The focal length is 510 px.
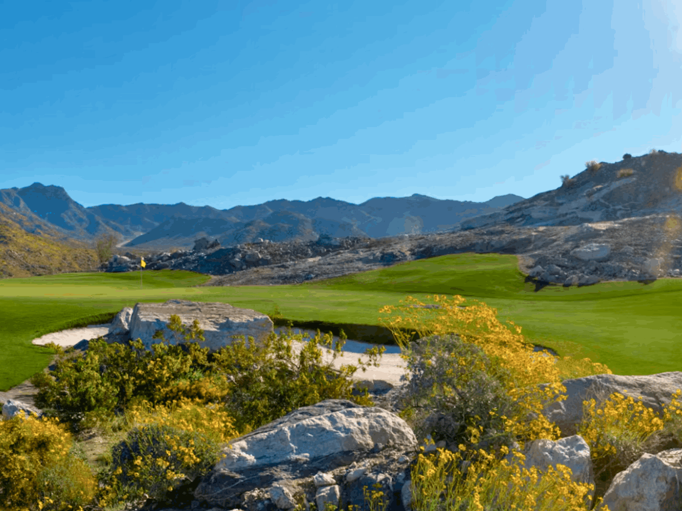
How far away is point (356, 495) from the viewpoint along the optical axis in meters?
6.49

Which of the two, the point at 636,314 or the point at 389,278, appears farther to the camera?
the point at 389,278

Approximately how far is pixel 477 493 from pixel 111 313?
69.9 feet

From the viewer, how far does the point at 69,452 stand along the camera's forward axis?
29.2ft

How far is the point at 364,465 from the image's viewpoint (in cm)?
698

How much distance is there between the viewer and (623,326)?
21.2 meters

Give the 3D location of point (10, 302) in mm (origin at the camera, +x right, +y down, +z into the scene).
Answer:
(-16204, 2319, 24728)

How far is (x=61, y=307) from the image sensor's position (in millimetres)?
24071

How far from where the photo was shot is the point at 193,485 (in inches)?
286

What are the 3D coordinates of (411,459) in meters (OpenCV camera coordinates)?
(0.95, 2.75, 7.02)

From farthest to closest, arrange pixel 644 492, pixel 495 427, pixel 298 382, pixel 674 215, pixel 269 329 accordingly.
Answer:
pixel 674 215 > pixel 269 329 > pixel 298 382 > pixel 495 427 > pixel 644 492

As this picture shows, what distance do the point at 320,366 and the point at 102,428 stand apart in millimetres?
5327

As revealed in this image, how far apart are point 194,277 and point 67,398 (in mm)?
52129

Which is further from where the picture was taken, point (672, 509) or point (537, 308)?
point (537, 308)

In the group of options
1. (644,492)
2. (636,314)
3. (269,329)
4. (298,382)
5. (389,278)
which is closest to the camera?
(644,492)

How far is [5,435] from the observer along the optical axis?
855 centimetres

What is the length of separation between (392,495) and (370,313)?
17445 mm

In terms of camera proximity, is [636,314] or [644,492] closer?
[644,492]

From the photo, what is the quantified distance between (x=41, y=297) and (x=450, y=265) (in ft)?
117

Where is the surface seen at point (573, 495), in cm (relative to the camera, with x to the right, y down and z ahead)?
(269, 279, 611)

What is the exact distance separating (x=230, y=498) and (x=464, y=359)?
4.19 metres

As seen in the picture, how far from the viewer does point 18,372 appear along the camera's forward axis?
16.0 metres

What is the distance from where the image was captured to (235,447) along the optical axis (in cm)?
724
